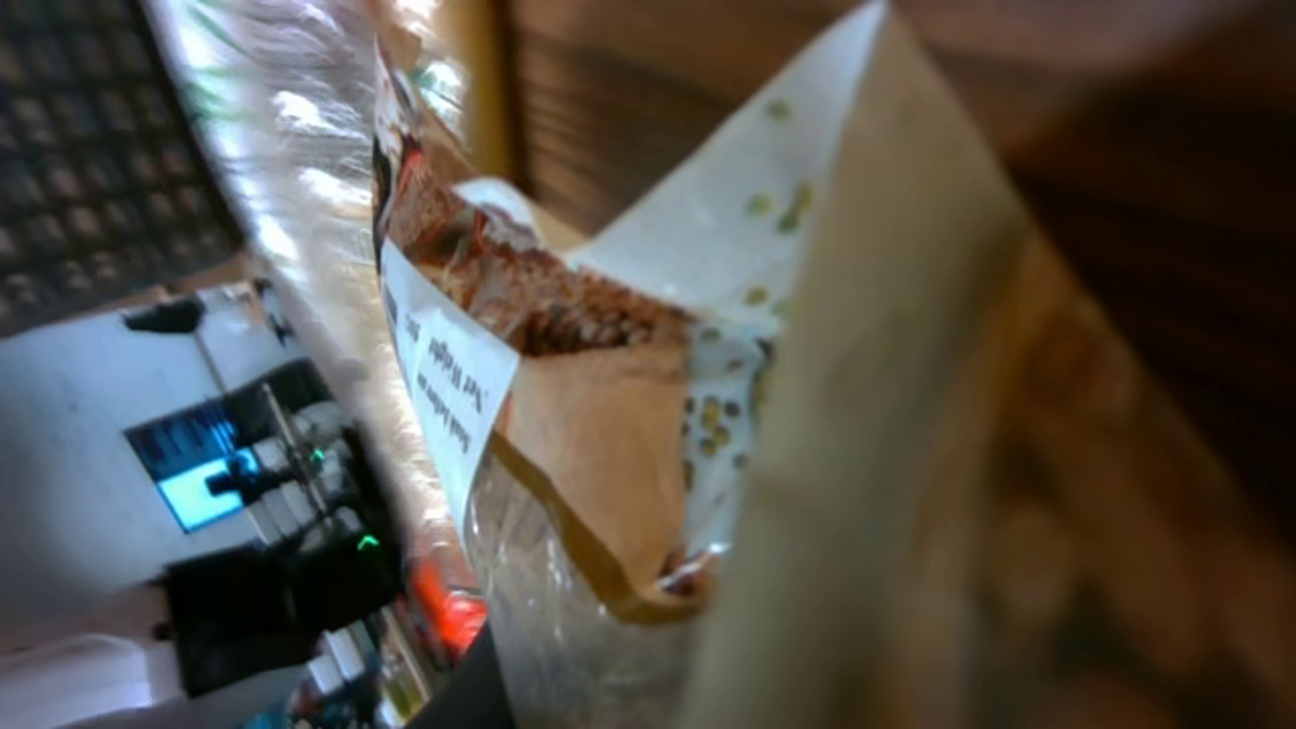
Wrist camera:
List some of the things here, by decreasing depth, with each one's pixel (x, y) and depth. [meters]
black woven basket: [108, 191], 0.470 m
red object: [456, 618], 0.443 m

